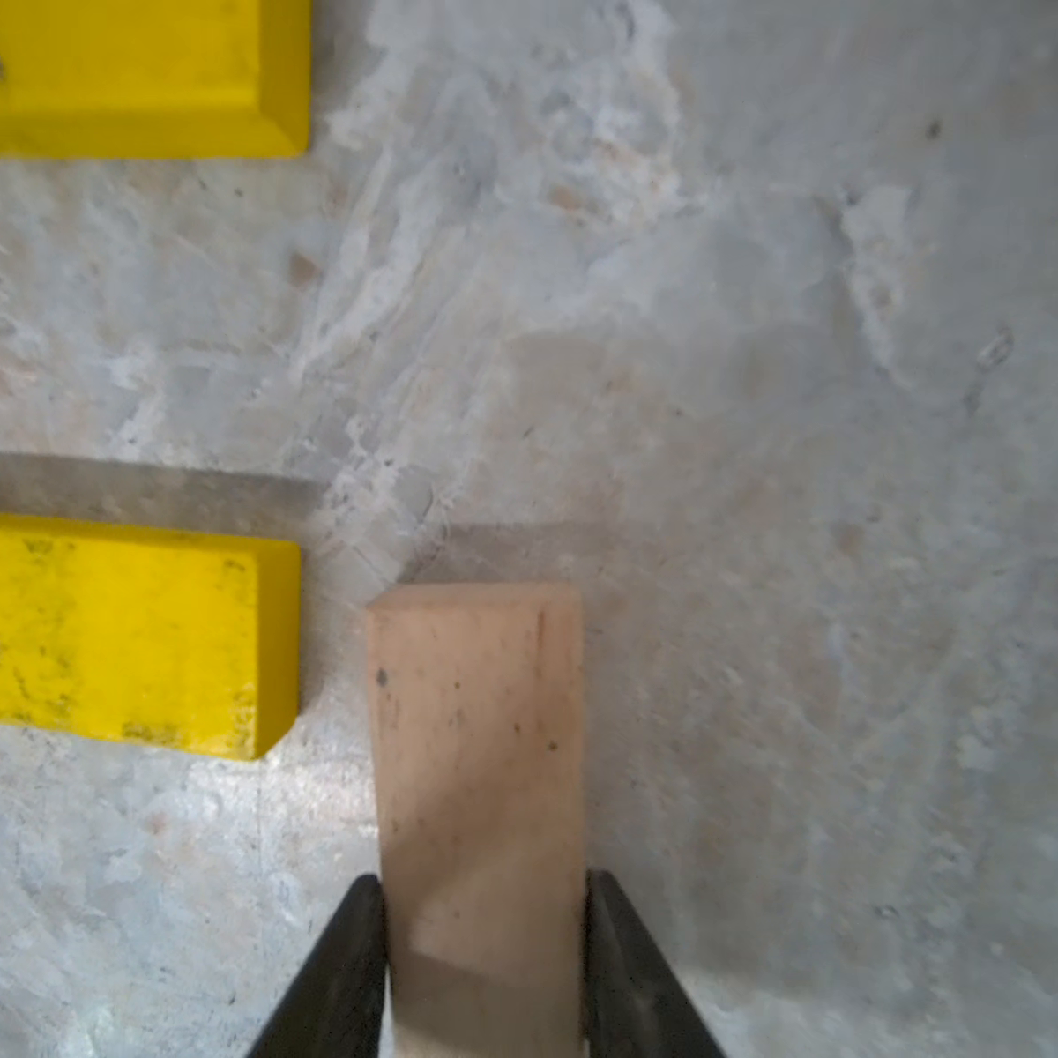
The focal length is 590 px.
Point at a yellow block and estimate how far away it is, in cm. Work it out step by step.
Position in the image: (122, 633)
Edge pixels: (0, 721), (21, 517)
Span in the image = sqrt((21 - 0)**2 + (721 - 517)**2) = 205 px
Actual span ~ 3.1 cm
Depth = focal length * actual span / span in the image = 590 * 3.1 / 205 = 8.9 cm
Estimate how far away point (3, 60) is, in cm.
7.6
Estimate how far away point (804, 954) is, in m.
0.098
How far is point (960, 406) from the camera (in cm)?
8.2
